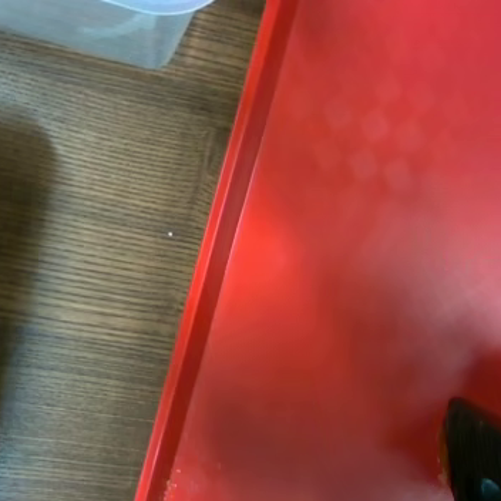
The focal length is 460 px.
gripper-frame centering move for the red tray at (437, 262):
right 4.0 inches and down 1.0 inches
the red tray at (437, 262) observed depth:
8.5 inches
